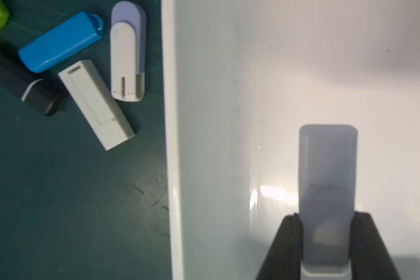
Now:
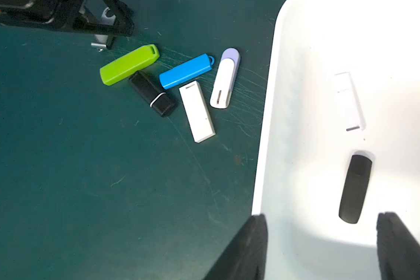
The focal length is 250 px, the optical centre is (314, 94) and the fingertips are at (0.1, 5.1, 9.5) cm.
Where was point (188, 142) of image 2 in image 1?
[97, 149]
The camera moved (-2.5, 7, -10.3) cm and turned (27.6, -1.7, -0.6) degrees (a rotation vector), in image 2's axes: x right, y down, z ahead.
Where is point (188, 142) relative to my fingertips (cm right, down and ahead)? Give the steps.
Match in image 1: (97, 149)
Lens distortion: small
Corrected for the turn = (97, 149) rotated by (-27.6, 1.7, 0.6) degrees = (53, 296)
Parallax in y = 296 − 142 = 154 px
Pixels from centre = 296 − 94 = 202 px
Depth = (focal length × move down − pixels from centre × move ahead) ÷ parallax = (250 × 7 − 202 × (-10.3)) ÷ 154 = (1750 − (-2080.6)) ÷ 154 = 3830.6 ÷ 154 = 24.9 cm
Right of the camera ≈ -12.5 cm
Down from the camera ≈ 4.4 cm
Offset = (right, down, depth) − fingertips = (-12.5, 4.4, 24.9) − (0.1, 5.1, 9.5) = (-12.6, -0.7, 15.4) cm
Between the fingers? no
